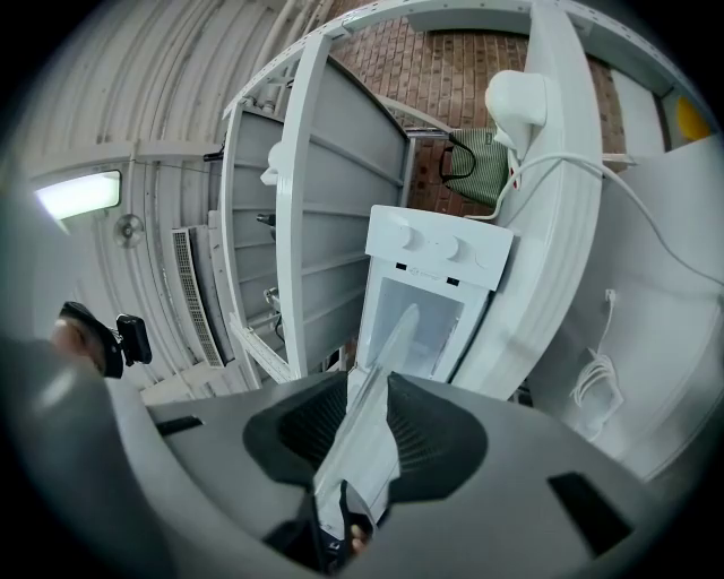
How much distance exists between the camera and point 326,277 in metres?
0.490

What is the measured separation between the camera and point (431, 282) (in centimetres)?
31.3

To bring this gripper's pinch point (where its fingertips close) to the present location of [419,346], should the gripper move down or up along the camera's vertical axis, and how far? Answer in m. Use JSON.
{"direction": "down", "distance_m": 0.165}

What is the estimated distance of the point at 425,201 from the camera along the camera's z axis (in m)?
0.772

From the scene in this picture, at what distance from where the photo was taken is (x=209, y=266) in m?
1.052

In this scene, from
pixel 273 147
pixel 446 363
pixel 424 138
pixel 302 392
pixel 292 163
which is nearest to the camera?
pixel 302 392

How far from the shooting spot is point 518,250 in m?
0.213

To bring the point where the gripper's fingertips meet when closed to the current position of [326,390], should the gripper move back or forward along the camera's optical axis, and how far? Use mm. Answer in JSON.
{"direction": "back", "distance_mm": 22}

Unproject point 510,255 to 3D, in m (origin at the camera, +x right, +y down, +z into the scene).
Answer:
(0.254, -0.057, 0.242)

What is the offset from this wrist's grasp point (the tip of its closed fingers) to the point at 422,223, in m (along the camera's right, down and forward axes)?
(0.102, -0.160, 0.158)

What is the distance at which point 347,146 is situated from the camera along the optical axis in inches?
14.06

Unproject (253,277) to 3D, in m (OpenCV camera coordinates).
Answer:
(-0.492, -0.046, 0.684)

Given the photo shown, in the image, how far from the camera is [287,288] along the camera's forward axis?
1.196 ft

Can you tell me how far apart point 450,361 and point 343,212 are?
17.87 inches

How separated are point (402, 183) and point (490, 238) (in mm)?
628

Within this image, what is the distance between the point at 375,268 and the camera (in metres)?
0.372

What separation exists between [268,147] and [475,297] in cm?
84.5

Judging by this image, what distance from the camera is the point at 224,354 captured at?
1.320 m

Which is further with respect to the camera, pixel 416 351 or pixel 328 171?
pixel 416 351

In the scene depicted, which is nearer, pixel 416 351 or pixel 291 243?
pixel 291 243

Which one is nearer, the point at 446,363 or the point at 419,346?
the point at 446,363

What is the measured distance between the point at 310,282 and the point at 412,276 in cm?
25.9

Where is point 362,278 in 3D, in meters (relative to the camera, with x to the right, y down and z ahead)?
(-0.008, -0.037, 0.684)

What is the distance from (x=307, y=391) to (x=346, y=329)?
628mm

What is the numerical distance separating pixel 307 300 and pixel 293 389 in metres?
0.386

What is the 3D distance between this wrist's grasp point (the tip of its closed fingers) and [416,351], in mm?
542

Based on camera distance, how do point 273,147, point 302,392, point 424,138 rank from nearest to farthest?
1. point 302,392
2. point 273,147
3. point 424,138
